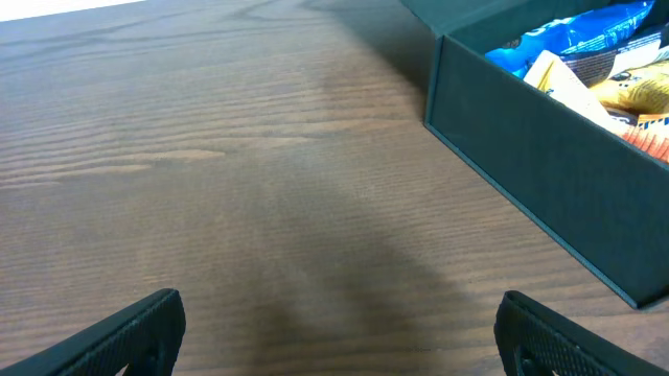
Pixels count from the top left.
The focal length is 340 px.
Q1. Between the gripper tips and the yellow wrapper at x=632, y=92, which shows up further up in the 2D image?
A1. In the 2D image, the yellow wrapper at x=632, y=92 appears further up.

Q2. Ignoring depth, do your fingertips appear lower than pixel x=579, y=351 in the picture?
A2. No.

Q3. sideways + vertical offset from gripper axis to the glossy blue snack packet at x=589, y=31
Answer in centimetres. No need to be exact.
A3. Shift 20 centimetres to the right and 7 centimetres up.

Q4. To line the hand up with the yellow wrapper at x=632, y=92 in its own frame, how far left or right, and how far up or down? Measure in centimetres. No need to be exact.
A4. The sideways and vertical offset from the gripper's axis to the yellow wrapper at x=632, y=92 is 22 centimetres to the right and 3 centimetres up.

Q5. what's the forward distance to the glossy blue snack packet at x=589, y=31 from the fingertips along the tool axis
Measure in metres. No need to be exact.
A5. 0.22 metres in the pointing direction.

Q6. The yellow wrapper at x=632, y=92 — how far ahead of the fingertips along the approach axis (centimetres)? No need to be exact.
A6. That'd be 18 centimetres.

